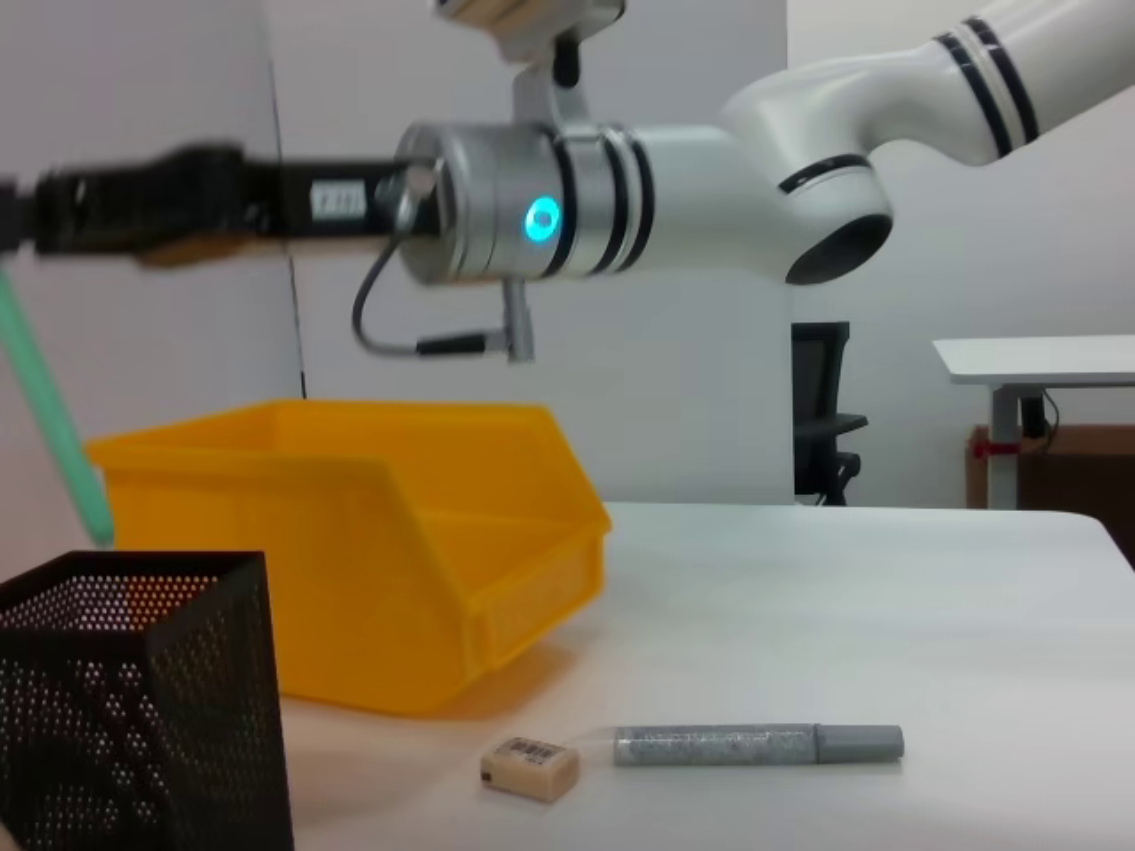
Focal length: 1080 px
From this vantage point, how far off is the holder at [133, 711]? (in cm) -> Close to 29 cm.
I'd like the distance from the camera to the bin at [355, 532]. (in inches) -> I'd say 18 in.
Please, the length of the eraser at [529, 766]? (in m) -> I'd say 0.04 m.
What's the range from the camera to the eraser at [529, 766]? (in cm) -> It's 40 cm away.
